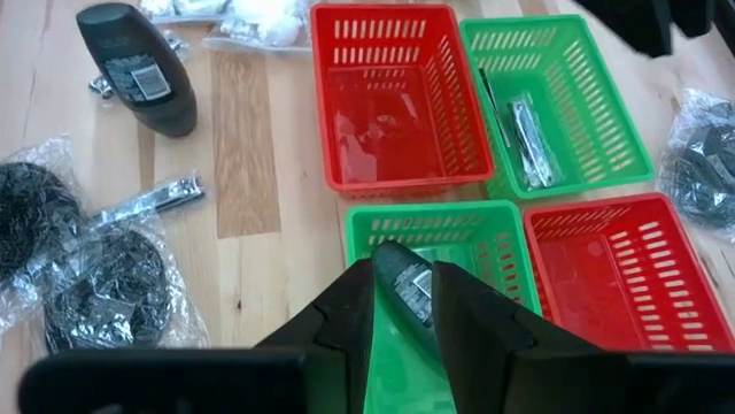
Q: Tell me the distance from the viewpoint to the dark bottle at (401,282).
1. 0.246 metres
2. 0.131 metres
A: 1
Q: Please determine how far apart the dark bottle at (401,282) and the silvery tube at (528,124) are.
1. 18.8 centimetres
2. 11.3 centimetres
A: 1
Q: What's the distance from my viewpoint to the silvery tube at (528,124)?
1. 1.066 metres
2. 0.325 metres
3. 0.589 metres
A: 2
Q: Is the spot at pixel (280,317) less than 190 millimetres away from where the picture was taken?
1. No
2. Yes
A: 1
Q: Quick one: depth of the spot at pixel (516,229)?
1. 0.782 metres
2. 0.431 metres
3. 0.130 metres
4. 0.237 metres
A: 4
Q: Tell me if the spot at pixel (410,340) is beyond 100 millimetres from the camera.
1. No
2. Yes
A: 2
